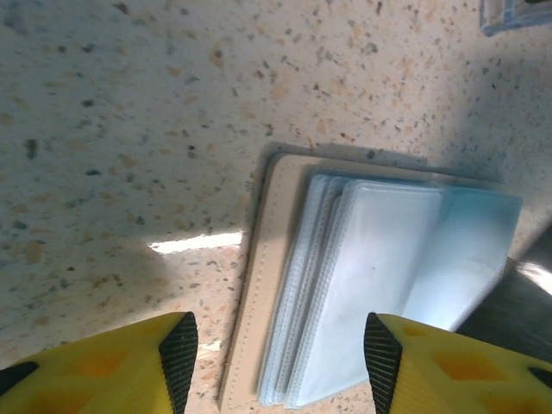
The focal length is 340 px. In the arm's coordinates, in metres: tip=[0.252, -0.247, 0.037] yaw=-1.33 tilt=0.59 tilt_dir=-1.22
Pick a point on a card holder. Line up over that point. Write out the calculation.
Card holder: pixel (362, 276)
Spot straight below the gripper: (236, 280)
Error right in the picture ~ 0.045 m
Error up in the picture ~ -0.006 m
Picture right, in the arm's axes = (cos(yaw), sin(yaw)) = (cos(-1.33), sin(-1.33)) = (0.238, -0.971)
Picture up, in the arm's axes = (-sin(yaw), cos(yaw)) = (0.971, 0.238)
Move = error right * picture right + error up * picture up = 0.045 * (0.238, -0.971) + (-0.006) * (0.971, 0.238) = (0.005, -0.045) m
New position = tip + move = (0.252, -0.247) + (0.005, -0.045) = (0.257, -0.292) m
Distance to move = sqrt(0.005**2 + (-0.045)**2) = 0.045 m
Lined up before the move (within 0.02 m)? 0.045 >= 0.02, so no
